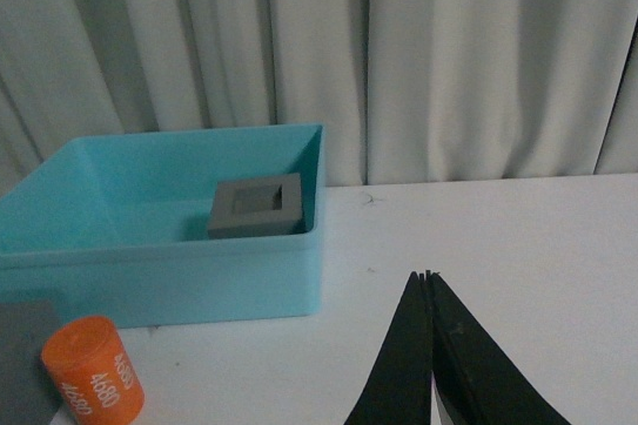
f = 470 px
<question>Which way in the image would the orange cylinder at <84, 357> need to slide to cover the square-recess cube at <262, 207>, left or right?</question>
<answer>Right.</answer>
<question>To slide the orange cylinder at <84, 357> toward the square-recess cube at <262, 207>, which way do I push it, right or left, from the camera's view?</question>
<answer>Right.</answer>
<question>Starting a slow downward pan at the top of the picture, which would a viewer see before the other: the orange cylinder at <84, 357> or the square-recess cube at <262, 207>?</question>
<answer>The square-recess cube.</answer>
<question>If this scene were split into depth-ordered layers for compositing, would the layer for the orange cylinder at <84, 357> sit below the layer for the square-recess cube at <262, 207>?</question>
<answer>No.</answer>
